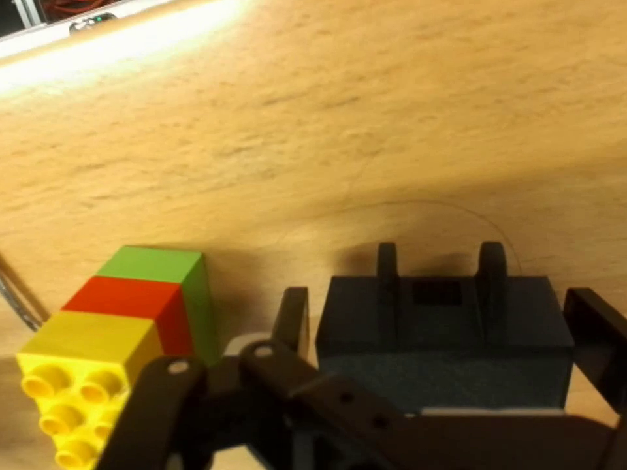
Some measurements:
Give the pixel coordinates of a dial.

I don't see a dial.

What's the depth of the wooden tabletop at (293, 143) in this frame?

154 millimeters

